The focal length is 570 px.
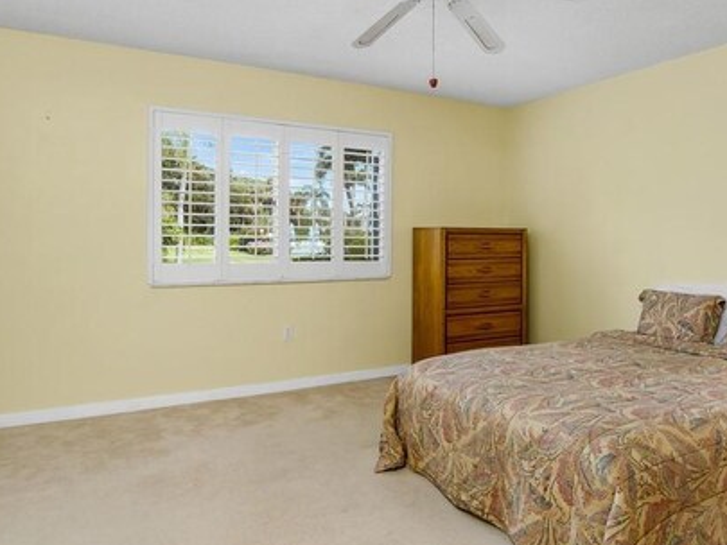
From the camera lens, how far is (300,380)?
4911 mm

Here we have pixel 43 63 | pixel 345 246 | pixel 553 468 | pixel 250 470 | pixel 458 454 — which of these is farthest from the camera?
pixel 345 246

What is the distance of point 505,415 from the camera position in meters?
2.35

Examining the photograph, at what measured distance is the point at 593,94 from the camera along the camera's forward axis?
4.56 meters

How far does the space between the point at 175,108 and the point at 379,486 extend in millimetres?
3074

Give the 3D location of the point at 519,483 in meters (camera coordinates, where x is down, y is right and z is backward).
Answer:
(0.82, 0.61, -2.22)

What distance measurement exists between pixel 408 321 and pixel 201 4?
3.10 m

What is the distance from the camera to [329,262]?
4992 mm

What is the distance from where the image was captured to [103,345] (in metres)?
4.33

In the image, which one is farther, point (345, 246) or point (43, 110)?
point (345, 246)

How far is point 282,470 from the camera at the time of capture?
3198 mm

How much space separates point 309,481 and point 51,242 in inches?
97.8

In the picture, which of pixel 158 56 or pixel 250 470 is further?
pixel 158 56

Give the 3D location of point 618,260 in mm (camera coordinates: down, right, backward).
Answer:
(-94, 2072, -4418)

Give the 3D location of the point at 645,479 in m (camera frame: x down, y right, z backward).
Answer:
(0.69, 0.94, -1.85)

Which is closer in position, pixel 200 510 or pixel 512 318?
pixel 200 510

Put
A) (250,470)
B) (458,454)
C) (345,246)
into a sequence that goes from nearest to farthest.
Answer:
(458,454) < (250,470) < (345,246)

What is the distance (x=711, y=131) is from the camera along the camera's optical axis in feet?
11.9

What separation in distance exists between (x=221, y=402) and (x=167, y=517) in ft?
5.95

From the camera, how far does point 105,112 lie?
167 inches

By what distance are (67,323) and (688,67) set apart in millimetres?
4685

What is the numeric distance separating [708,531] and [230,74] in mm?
4228

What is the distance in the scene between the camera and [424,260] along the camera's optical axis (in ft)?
16.5
